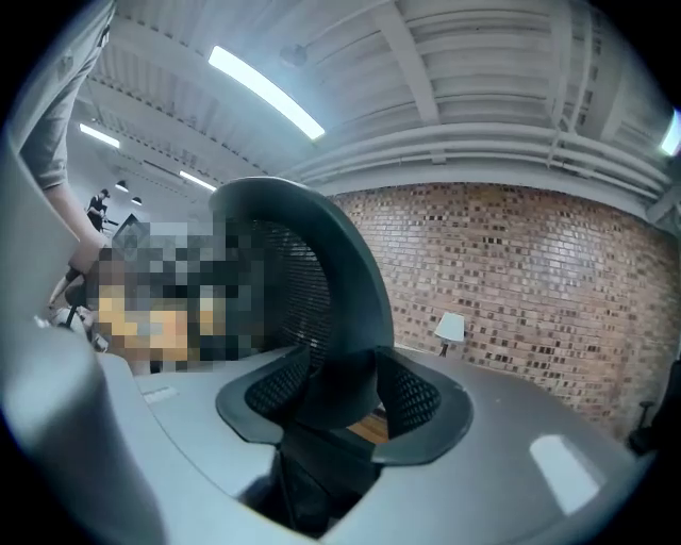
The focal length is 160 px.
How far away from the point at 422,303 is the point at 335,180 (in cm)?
211.5

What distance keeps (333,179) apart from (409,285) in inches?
78.21

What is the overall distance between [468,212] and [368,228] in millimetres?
1023

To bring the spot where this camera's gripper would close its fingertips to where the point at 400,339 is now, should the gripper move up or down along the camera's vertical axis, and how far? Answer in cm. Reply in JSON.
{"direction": "down", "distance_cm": 55.8}

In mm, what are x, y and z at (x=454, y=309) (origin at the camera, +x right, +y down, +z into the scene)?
(910, 317, 1101)

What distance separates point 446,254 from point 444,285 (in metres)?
0.269

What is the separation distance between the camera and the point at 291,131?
181.6 cm

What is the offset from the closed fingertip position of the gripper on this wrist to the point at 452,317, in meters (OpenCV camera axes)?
(0.816, 0.295, 0.888)

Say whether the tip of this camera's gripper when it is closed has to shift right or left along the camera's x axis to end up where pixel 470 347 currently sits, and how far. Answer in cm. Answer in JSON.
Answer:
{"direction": "right", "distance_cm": 100.4}

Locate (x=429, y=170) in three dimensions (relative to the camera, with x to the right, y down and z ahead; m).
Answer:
(0.972, -1.085, 1.463)

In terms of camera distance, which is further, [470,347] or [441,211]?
[441,211]

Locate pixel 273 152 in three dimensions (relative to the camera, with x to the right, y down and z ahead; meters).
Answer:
(-1.175, -2.060, 2.334)

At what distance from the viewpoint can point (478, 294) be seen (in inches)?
40.15

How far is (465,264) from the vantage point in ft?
3.686

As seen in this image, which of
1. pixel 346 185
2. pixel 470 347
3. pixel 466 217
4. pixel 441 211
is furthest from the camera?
pixel 346 185

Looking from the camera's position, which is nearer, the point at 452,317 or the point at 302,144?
the point at 452,317

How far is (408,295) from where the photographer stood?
53.18 inches

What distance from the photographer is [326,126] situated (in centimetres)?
164.3

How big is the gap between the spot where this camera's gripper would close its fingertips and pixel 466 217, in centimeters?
164.1

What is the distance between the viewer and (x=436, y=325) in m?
1.154

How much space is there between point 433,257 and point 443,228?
0.290 meters

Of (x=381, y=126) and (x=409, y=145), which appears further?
(x=381, y=126)

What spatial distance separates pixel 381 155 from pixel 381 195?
0.446 metres

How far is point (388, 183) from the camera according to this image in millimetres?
1735

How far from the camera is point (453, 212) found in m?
1.256

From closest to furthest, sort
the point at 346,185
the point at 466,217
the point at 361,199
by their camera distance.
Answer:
the point at 466,217 → the point at 361,199 → the point at 346,185

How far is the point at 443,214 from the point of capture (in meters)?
1.311
